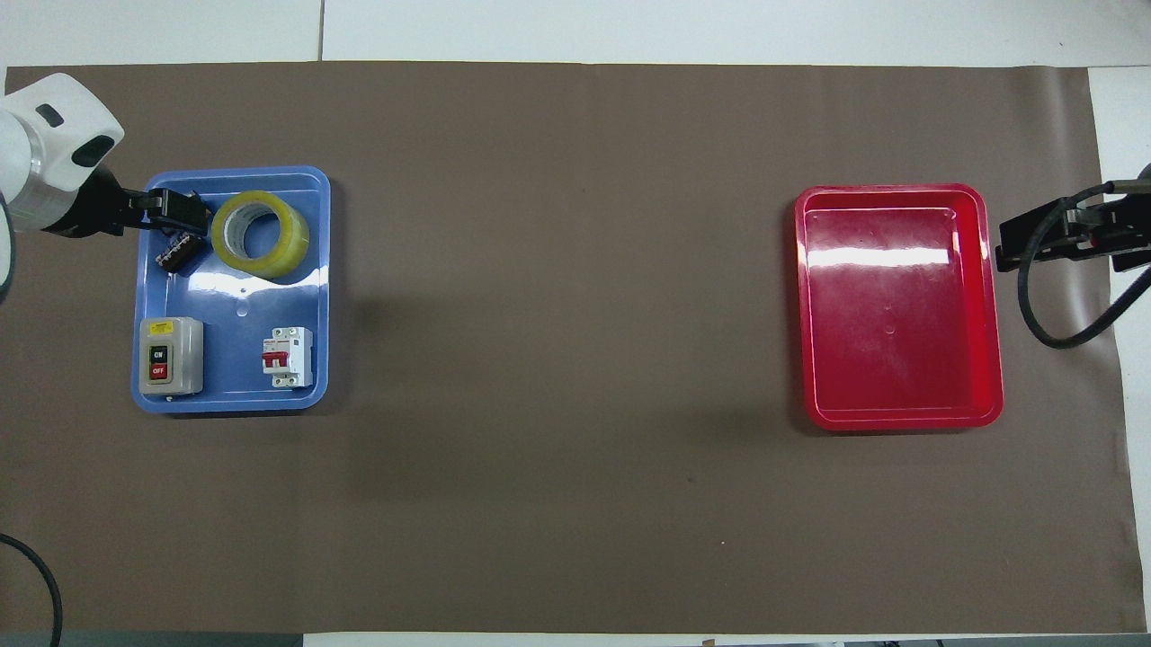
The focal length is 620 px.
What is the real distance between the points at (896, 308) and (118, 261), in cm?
109.2
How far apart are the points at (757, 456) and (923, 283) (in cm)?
33.2
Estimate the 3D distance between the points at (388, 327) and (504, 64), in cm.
41.6
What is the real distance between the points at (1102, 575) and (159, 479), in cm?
126.9
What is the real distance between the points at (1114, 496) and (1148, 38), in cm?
66.5
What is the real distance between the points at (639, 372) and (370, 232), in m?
0.430
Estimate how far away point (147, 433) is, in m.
0.839
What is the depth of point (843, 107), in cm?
89.0
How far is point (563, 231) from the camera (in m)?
0.874
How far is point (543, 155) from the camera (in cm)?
88.4
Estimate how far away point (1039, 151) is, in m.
0.882
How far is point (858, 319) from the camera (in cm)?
85.1
